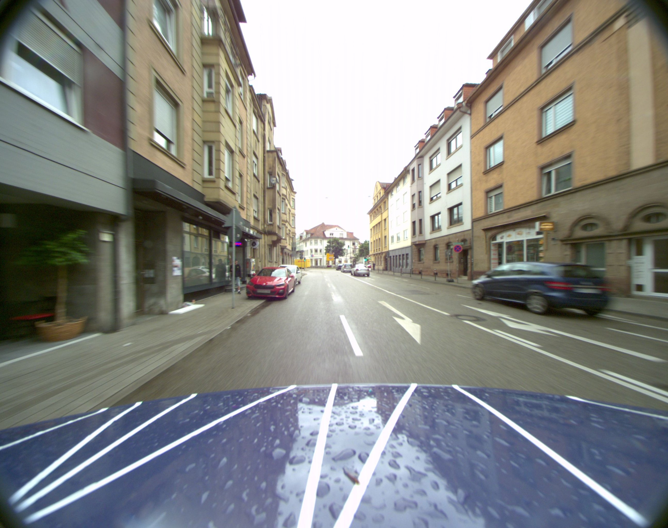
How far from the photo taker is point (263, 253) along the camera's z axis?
19767mm

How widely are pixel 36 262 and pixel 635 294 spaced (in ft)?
40.9

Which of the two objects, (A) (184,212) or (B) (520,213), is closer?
(A) (184,212)

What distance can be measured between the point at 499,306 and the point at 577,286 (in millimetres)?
2903

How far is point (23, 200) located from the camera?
361 centimetres

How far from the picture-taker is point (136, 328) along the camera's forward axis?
6.14m

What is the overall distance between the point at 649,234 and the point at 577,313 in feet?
21.0

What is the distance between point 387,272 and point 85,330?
34792mm

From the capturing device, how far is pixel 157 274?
23.3 ft

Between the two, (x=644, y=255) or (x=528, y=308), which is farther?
(x=644, y=255)

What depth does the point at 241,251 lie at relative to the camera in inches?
574

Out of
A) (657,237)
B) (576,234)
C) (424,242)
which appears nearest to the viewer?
(657,237)

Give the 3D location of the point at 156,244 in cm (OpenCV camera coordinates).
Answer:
(-540, -68, 708)

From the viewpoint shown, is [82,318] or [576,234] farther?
[576,234]

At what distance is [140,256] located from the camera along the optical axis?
7.04 metres

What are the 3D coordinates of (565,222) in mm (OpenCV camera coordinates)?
(11305, -2173, 11548)

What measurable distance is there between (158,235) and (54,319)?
3.13 m

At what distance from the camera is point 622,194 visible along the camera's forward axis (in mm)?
9356

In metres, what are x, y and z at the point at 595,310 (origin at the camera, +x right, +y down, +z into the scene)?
(5.99, 1.01, 5.39)

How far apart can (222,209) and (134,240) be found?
3.92 meters

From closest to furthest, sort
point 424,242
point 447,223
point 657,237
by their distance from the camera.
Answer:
point 657,237 → point 447,223 → point 424,242

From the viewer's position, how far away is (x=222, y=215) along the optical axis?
1132cm

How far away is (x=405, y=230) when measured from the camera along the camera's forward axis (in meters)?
33.6
